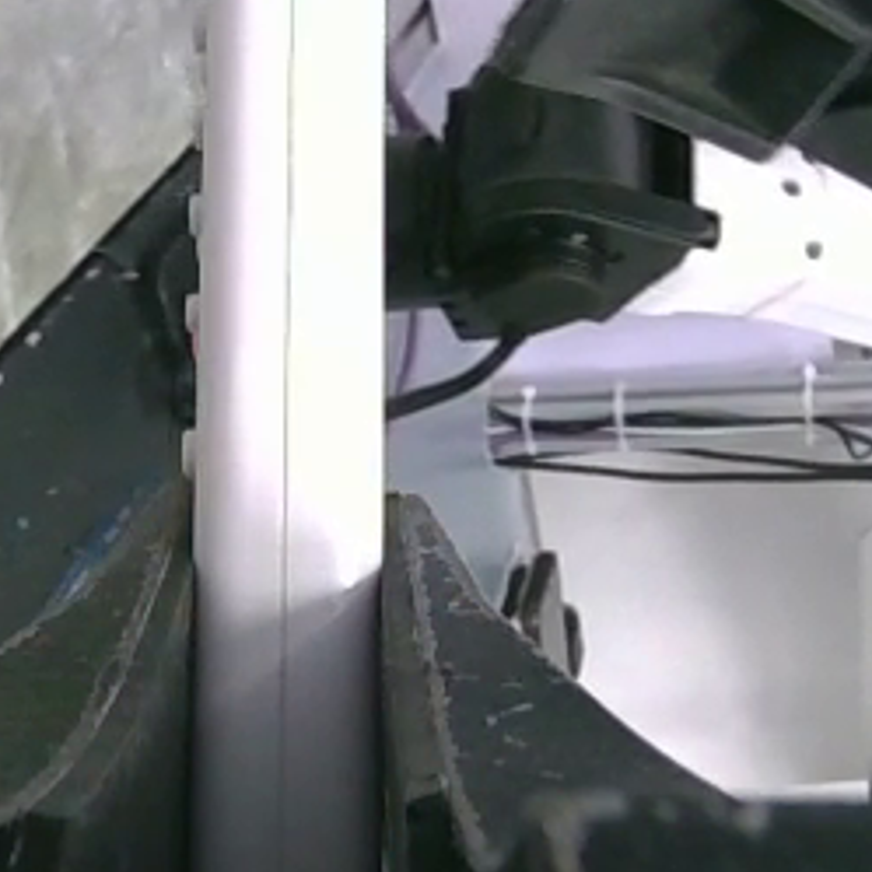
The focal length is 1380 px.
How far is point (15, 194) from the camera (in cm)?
35.6
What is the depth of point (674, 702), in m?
1.050
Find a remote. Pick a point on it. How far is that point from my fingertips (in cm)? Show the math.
Where the fingertips would meet: pixel (308, 518), depth: about 14.9 cm
Remote: pixel (292, 316), depth: about 11.9 cm
Forward = object depth - fingertip depth = 11.9 - 14.9 = -3.0 cm
Right of the fingertips: about 0.0 cm
Down from the fingertips: about -2.1 cm
Total distance = sqrt(forward^2 + right^2 + down^2) = sqrt((-3.0)^2 + 0.0^2 + (-2.1)^2) = 3.7 cm
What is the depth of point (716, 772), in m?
1.072
